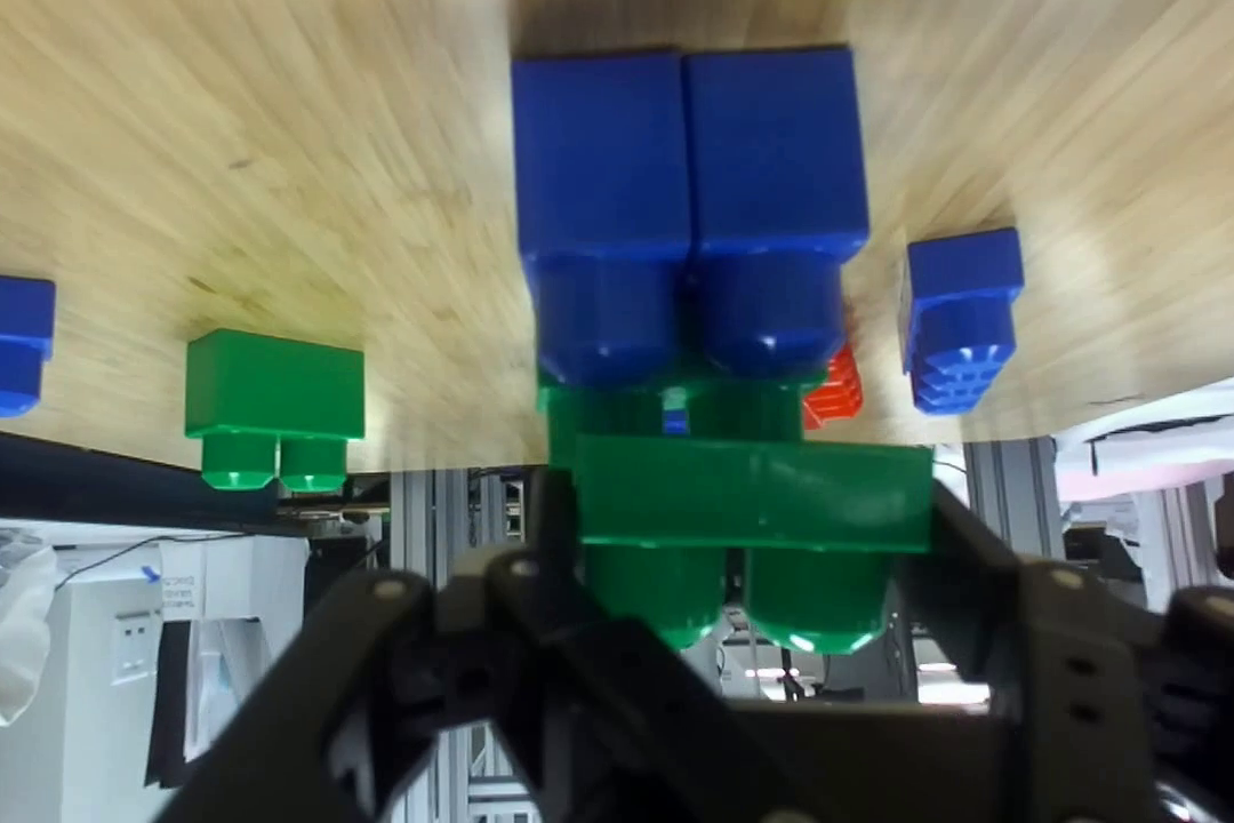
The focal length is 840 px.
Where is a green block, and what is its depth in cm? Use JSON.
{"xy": [277, 390], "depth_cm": 32.1}
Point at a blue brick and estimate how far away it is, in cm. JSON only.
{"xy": [597, 104], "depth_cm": 14.8}
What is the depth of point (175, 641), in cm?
112.9
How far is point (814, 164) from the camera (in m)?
0.147
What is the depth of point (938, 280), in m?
0.254
